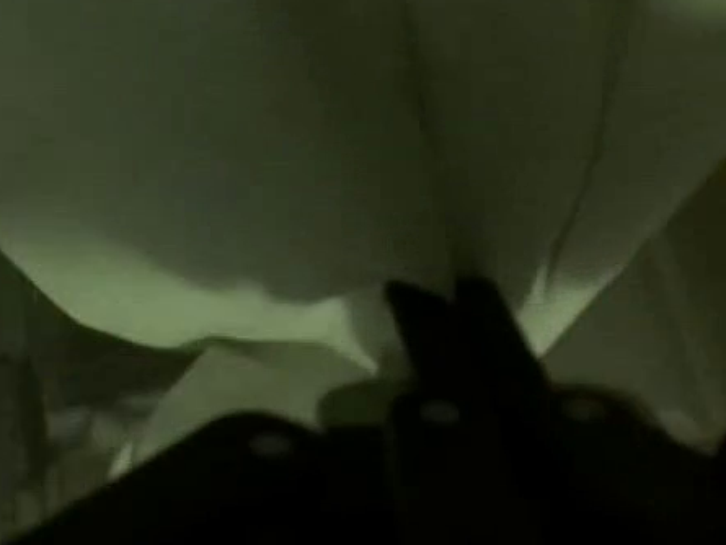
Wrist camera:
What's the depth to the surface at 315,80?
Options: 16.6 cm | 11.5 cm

16.6 cm

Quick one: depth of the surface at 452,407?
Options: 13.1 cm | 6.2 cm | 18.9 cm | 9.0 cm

13.1 cm

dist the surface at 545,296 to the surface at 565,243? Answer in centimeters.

0.8 cm

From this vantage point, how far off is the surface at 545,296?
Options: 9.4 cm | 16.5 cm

16.5 cm

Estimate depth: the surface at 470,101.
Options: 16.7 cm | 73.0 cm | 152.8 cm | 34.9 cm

16.7 cm

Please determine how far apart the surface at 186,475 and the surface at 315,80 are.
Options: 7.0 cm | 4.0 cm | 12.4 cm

7.0 cm

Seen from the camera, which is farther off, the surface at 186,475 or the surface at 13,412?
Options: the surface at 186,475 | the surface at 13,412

the surface at 13,412

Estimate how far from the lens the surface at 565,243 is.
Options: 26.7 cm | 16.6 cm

16.6 cm

